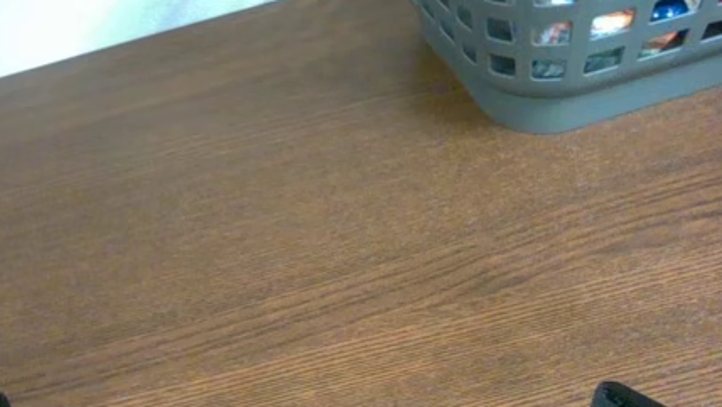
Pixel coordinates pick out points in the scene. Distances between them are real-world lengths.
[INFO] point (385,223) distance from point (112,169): 220 millimetres
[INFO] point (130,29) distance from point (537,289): 491 millimetres
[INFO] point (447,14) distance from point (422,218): 137 millimetres
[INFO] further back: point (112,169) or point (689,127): point (112,169)
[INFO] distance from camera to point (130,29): 561 millimetres
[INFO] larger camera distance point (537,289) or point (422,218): point (422,218)
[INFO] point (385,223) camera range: 317 millimetres
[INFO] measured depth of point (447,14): 357 millimetres
